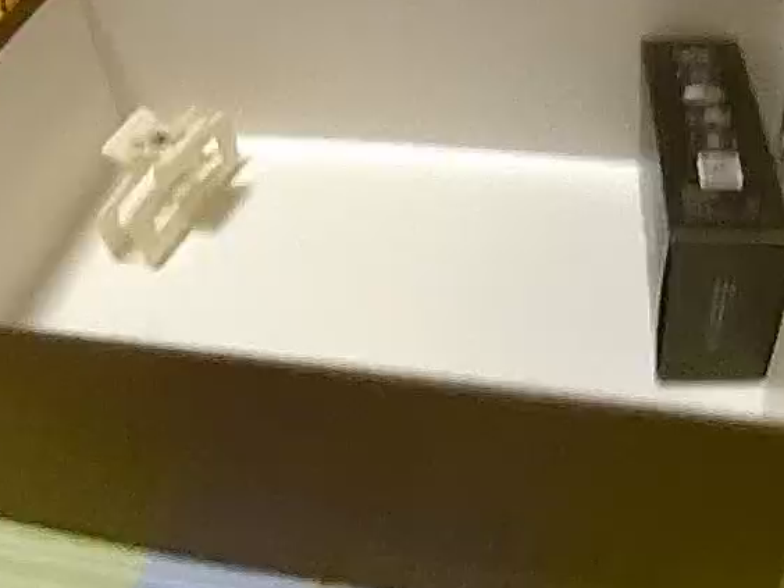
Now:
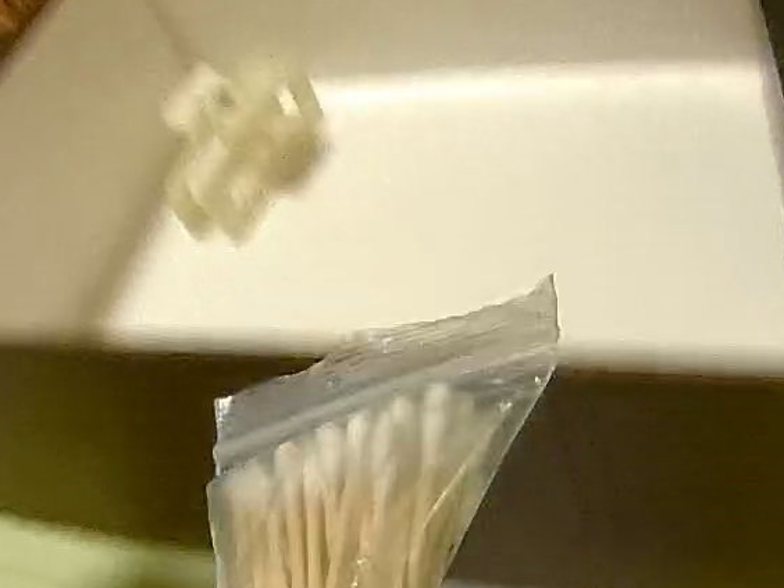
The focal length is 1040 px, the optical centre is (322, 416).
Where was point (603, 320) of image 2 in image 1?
[477, 362]
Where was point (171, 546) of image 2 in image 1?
[79, 536]
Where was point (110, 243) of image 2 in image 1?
[35, 258]
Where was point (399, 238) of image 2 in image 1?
[304, 282]
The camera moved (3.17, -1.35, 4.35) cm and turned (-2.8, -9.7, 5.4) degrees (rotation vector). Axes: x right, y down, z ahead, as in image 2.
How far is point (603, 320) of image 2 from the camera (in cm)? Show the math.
Match in image 1: (477, 362)
Lens distortion: too large to triangulate
Estimated depth ≈ 34.7 cm
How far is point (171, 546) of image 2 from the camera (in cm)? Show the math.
Match in image 1: (79, 536)
Lens distortion: small
Without the rotation = (79, 536) rotated by (2.8, 9.7, -5.4) degrees = (269, 496)
Parallax in x = 269 - 171 = 98 px
Pixels from centre = 269 - 322 = -53 px
Depth = (focal length · move right - pixels from centre · move ahead) / parallax = (1040 · 3.17 - (-53) · 4.35) / 98 = (3296.8 - (-230.55)) / 98 = 3527.35 / 98 = 36.0 cm
